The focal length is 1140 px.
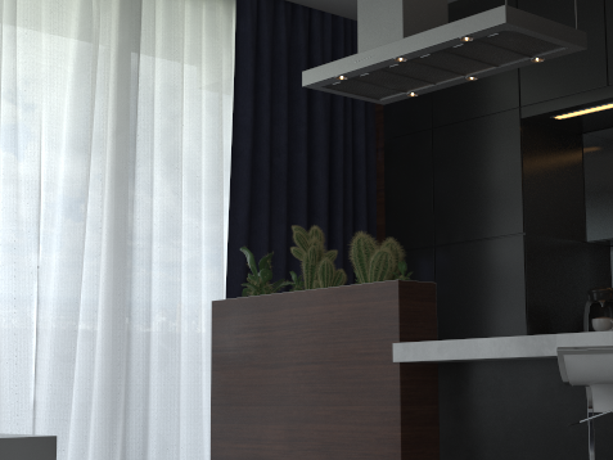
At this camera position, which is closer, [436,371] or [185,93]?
[436,371]

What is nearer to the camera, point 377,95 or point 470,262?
point 377,95

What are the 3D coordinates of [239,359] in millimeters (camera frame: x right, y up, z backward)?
(-246, -481, -4255)

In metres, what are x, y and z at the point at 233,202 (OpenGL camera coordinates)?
(-0.34, 0.13, -5.38)

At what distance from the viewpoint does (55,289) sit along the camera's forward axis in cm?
485

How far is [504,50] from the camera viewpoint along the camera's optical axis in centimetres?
401

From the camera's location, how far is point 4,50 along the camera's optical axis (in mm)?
4805

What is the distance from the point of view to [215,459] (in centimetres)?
431

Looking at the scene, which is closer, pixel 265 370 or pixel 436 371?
pixel 436 371

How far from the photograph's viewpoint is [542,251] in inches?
208

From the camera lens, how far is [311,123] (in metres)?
5.79

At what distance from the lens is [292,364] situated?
401 centimetres

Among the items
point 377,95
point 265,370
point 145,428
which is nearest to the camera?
point 265,370

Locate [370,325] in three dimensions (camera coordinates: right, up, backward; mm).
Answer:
(212, -314, -3721)

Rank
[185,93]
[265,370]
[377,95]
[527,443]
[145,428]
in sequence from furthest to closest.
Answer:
[185,93] > [145,428] > [377,95] > [265,370] > [527,443]

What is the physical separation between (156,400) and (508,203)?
72.8 inches

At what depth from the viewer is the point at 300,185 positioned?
5637 mm

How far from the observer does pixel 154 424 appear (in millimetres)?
5079

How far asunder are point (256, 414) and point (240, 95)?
1.88 meters

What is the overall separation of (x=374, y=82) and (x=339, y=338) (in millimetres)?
1129

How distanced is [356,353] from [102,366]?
1.59m

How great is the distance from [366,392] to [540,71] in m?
2.15

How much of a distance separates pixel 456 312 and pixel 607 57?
142 centimetres
